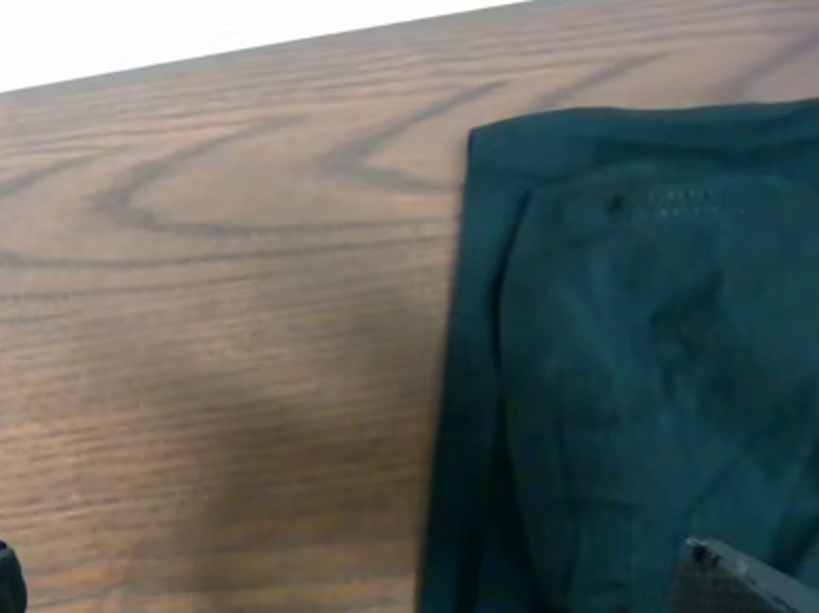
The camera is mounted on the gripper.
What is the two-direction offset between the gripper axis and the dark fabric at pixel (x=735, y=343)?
right: 14.9 cm and down: 4.6 cm
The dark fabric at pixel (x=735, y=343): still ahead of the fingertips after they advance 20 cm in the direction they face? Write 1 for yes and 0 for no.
0
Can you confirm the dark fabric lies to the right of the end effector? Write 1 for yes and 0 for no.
1
